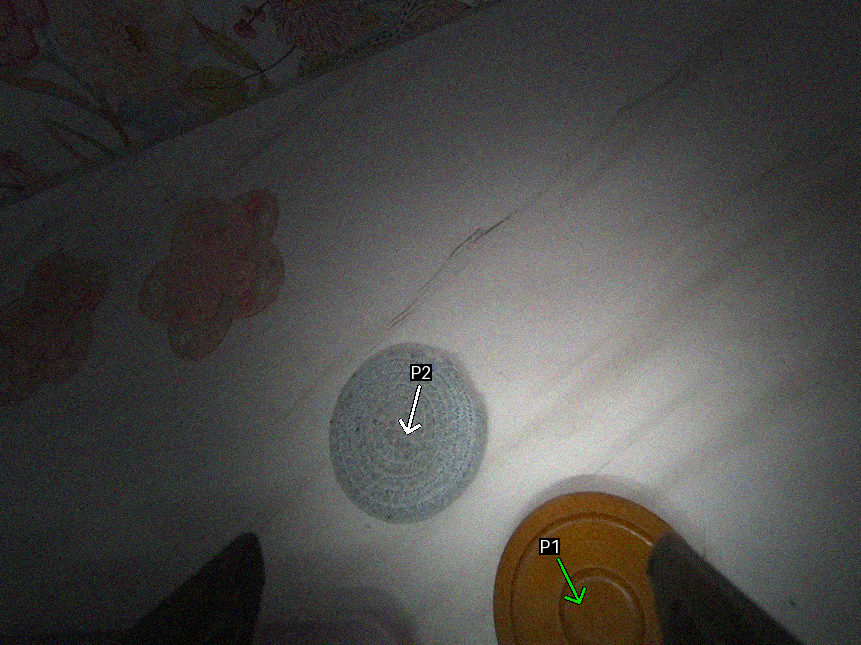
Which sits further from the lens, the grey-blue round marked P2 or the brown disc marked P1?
The grey-blue round is further.
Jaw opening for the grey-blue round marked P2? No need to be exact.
11 cm or so.
